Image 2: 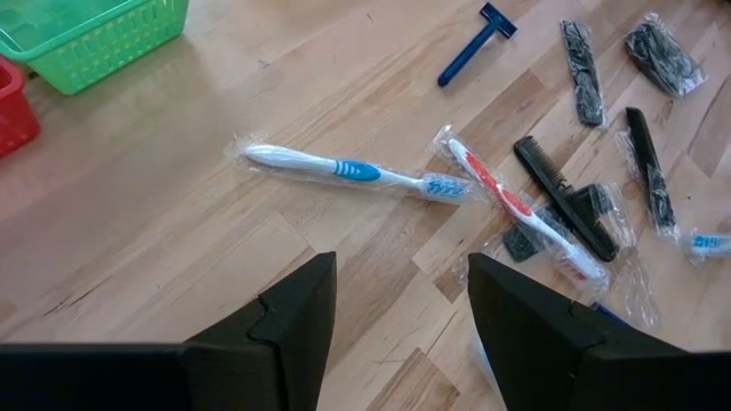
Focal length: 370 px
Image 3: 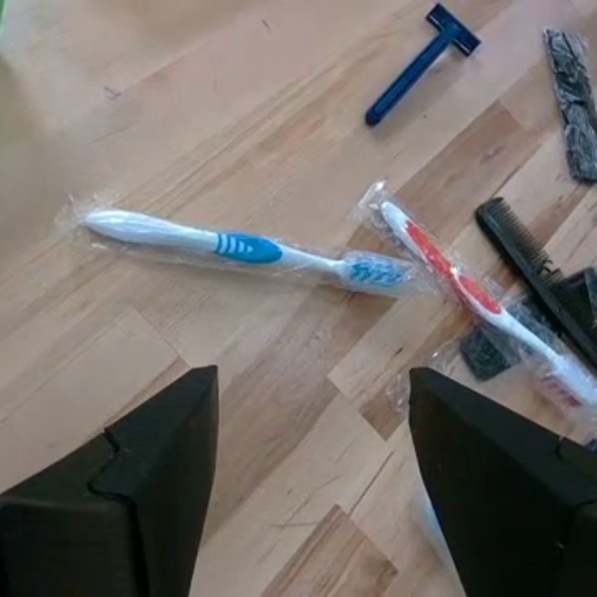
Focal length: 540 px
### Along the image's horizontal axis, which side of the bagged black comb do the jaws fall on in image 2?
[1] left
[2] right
[1]

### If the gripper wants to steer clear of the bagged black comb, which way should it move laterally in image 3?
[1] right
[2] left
[2]

